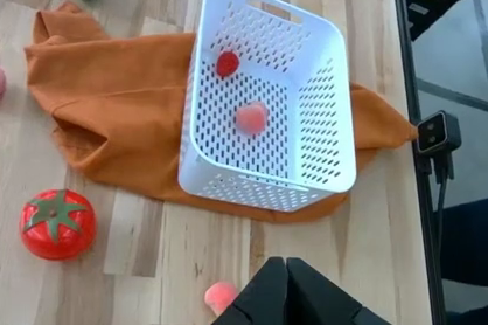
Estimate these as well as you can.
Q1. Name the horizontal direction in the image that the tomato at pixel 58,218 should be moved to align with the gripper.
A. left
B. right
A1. B. right

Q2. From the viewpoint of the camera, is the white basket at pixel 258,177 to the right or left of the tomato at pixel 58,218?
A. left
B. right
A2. B. right

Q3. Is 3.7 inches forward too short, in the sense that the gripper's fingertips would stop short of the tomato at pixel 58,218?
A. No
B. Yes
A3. B. Yes

